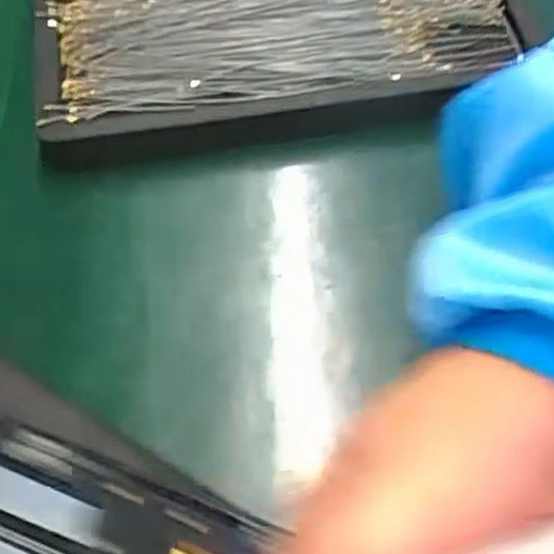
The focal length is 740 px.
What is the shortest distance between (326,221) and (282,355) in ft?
0.219

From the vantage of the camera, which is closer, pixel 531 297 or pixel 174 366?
pixel 531 297

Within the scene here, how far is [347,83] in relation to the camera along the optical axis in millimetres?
351

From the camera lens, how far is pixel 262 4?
0.376 metres

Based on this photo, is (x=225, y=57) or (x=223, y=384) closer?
(x=223, y=384)

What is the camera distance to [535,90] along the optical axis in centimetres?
23.4

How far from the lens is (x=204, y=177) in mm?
352

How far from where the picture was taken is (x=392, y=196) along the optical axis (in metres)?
0.342

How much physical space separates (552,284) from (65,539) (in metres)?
0.156

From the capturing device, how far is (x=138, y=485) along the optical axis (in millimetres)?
220

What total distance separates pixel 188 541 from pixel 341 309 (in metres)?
0.134

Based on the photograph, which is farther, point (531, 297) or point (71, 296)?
point (71, 296)

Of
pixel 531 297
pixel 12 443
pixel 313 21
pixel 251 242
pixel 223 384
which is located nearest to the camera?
pixel 531 297

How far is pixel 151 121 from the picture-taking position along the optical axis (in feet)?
1.132

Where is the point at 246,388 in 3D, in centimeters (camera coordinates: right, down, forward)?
(-1.2, 4.5, 30.1)

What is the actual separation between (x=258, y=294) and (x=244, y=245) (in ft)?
0.087

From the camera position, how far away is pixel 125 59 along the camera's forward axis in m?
0.367

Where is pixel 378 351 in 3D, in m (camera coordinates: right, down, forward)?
(0.042, 0.030, 0.305)

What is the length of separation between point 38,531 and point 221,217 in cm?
16.6

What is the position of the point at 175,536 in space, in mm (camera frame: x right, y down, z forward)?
(-28, 72, 209)

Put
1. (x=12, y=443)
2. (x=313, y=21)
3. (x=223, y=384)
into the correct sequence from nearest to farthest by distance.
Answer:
(x=12, y=443), (x=223, y=384), (x=313, y=21)

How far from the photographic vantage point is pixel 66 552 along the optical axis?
0.217 metres

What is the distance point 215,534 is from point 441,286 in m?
0.094
